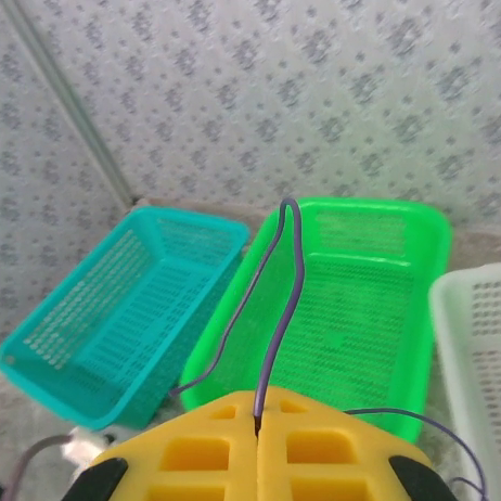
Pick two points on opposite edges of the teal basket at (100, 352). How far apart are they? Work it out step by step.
Real size ≈ 35.6 cm
Edges: (56, 412), (187, 212)
Size in pixels = √((187 − 56)² + (412 − 212)²) = 239 px
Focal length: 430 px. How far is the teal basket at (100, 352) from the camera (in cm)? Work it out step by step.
Depth = focal length × real size ÷ size in pixels = 430 × 35.6 ÷ 239 = 64.1 cm
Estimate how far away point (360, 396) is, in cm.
51.4
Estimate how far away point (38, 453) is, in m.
0.589
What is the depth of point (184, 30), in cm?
65.2
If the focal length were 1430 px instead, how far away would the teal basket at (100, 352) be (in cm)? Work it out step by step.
Depth = focal length × real size ÷ size in pixels = 1430 × 35.6 ÷ 239 = 213.0 cm
